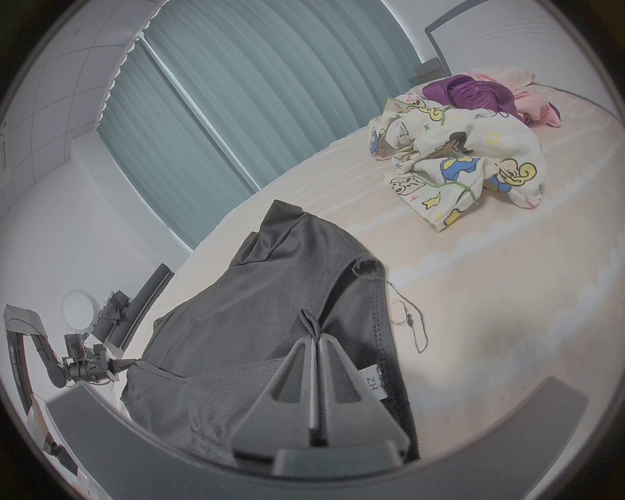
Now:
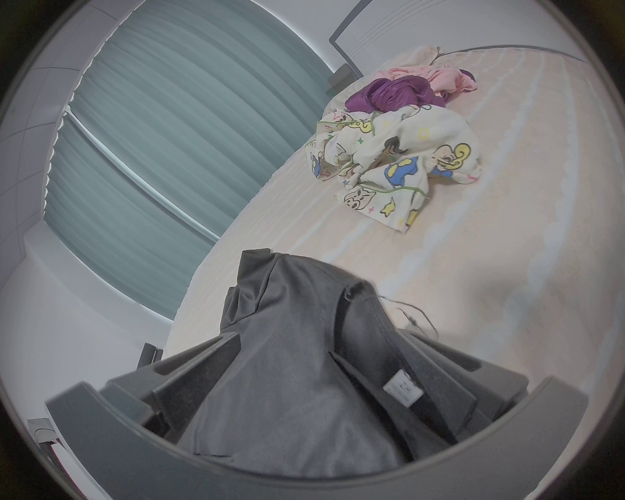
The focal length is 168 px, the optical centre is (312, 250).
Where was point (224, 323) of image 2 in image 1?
[234, 261]
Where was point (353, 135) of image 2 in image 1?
[420, 119]
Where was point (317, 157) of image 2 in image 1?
[378, 134]
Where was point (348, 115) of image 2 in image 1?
[422, 101]
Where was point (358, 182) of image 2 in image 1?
[411, 169]
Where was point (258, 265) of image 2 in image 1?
[285, 218]
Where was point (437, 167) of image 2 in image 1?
[496, 176]
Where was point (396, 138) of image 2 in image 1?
[464, 134]
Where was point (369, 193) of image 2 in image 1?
[418, 183]
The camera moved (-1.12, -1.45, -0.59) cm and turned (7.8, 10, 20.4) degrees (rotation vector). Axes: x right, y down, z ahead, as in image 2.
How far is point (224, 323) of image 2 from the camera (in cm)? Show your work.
In image 1: (234, 261)
Lens distortion: too large to triangulate
Depth ~ 25.6 cm
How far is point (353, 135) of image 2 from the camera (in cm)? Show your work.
In image 1: (420, 119)
Lens distortion: too large to triangulate
Depth ~ 19.1 cm
